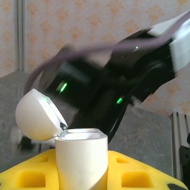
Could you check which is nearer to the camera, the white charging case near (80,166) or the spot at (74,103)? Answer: The white charging case near (80,166)
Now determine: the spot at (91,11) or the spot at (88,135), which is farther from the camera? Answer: The spot at (91,11)
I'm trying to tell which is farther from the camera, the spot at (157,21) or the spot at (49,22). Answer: The spot at (49,22)
